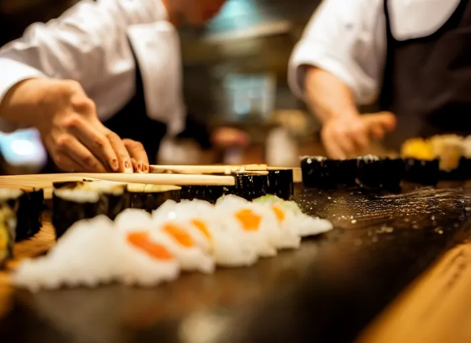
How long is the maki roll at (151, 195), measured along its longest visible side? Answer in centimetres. Approximately 4.5 cm.
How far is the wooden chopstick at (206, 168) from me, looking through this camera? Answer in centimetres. Approximately 73.6 cm.
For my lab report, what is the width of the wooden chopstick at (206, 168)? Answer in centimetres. Approximately 0.9 cm.
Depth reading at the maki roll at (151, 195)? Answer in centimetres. Approximately 59.2 cm.
